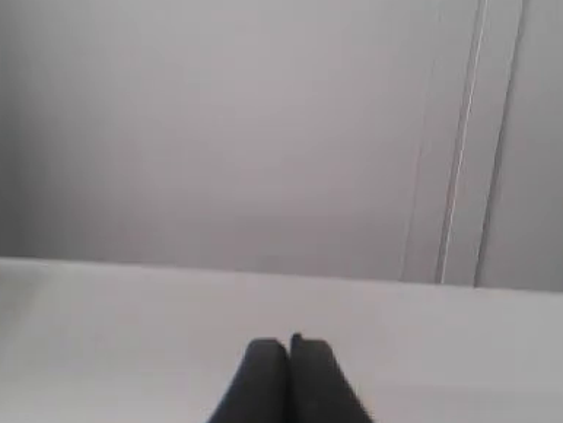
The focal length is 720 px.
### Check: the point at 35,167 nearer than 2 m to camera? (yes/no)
yes

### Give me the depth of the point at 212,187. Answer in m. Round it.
about 1.06 m

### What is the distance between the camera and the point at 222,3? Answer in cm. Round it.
about 97 cm

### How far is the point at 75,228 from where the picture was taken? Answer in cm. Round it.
about 110 cm

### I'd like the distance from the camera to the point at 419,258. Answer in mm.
about 1105 mm

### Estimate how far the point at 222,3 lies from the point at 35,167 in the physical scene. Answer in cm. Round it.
about 37 cm

